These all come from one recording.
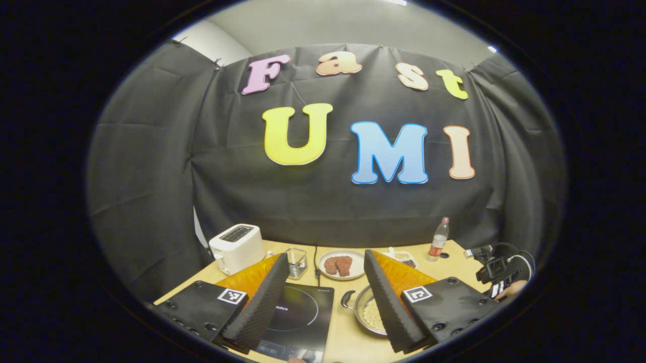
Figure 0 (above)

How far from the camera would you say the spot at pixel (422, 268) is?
The camera is 50.0 centimetres from the spot at pixel (422, 268).

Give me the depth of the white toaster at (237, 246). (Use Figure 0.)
I'd estimate 47.4 centimetres.

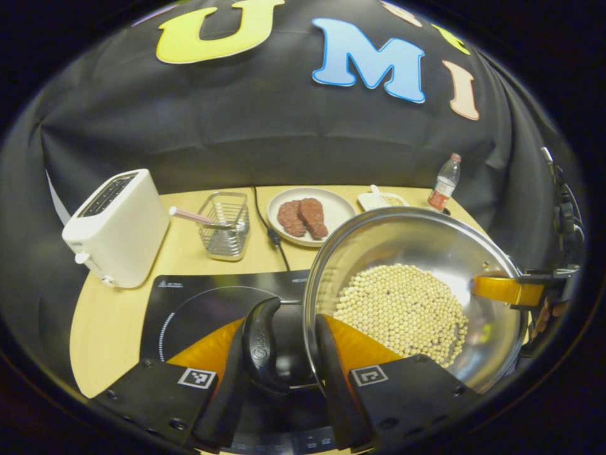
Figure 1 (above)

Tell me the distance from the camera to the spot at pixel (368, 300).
20.2 centimetres.

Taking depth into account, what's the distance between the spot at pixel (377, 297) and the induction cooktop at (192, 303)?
My estimate is 24.7 centimetres.

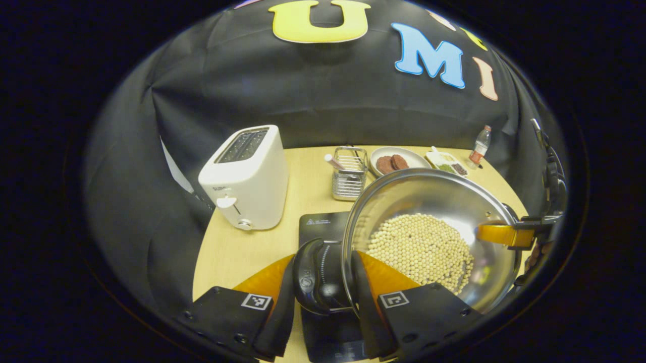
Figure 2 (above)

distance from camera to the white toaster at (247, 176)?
Roughly 23.6 centimetres from the viewpoint.

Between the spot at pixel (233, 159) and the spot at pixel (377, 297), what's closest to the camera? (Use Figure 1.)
the spot at pixel (377, 297)

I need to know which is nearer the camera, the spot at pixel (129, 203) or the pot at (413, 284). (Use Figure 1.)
The nearer one is the pot at (413, 284).

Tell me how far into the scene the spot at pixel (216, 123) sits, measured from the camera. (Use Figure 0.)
75.5 centimetres from the camera.

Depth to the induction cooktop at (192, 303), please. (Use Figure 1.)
About 23.7 centimetres.

